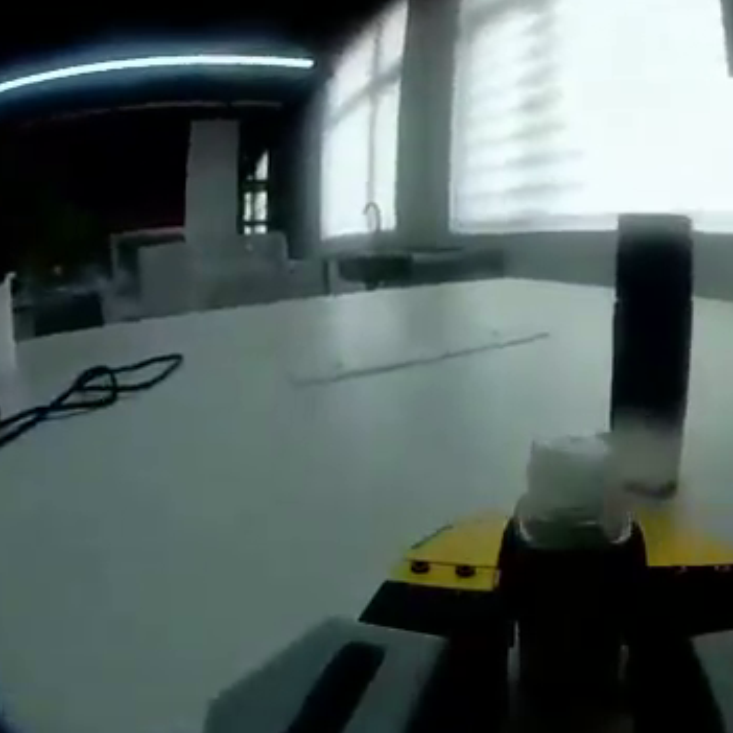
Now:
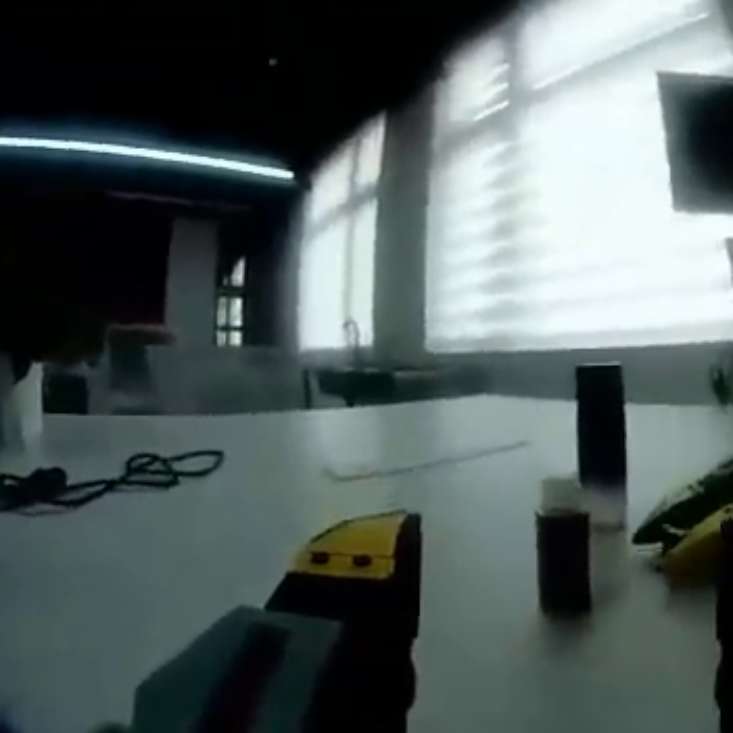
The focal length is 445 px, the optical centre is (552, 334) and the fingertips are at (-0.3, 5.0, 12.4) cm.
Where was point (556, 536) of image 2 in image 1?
[551, 557]
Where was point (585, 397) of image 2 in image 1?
[627, 285]
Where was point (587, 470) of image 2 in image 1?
[624, 399]
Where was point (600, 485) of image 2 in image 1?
[645, 419]
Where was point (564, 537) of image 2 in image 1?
[563, 559]
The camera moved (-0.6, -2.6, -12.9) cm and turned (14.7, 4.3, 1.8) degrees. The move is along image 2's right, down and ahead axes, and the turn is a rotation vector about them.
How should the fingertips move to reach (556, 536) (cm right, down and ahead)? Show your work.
Match in image 1: (551, 557)
Lens distortion: noticeable, but triangulation still works here
Corrected for the turn = (551, 557) rotated by (-14.7, -4.3, -1.8) degrees = (524, 727)
Disparity in y = 727 - 536 = 191 px
Pixels from centre = 727 - 334 = 393 px
Depth = (focal length * move down - pixels from centre * move ahead) / disparity = (445 * (-2.6) - 393 * (-12.9)) / 191 = (-1157 - (-5069.7)) / 191 = 3912.7 / 191 = 20.5 cm
Right of the camera ≈ 0.2 cm
Down from the camera ≈ 10.1 cm
From the fingertips = (right, down, depth) - fingertips = (0.2, 10.1, 20.5) - (-0.3, 5.0, 12.4) = (0.5, 5.1, 8.1) cm
Between the fingers? no
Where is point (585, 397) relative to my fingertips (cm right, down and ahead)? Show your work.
Match in image 1: (627, 285)
Lens distortion: too large to triangulate
Depth ≈ 31.0 cm
Right of the camera ≈ 2.4 cm
Down from the camera ≈ 4.5 cm
From the fingertips = (right, down, depth) - fingertips = (2.4, 4.5, 31.0) - (-0.3, 5.0, 12.4) = (2.7, -0.5, 18.6) cm
Between the fingers? no
